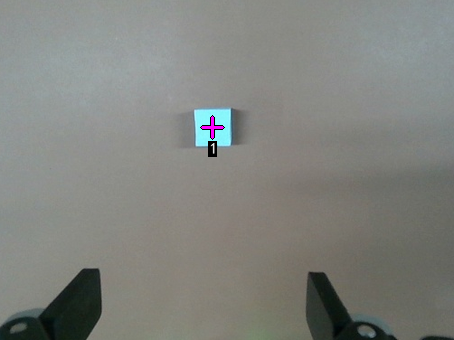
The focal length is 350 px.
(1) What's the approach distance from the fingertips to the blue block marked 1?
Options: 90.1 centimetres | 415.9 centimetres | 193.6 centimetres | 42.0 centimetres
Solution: 42.0 centimetres
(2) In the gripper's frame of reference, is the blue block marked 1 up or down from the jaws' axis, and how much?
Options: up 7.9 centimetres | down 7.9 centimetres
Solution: up 7.9 centimetres
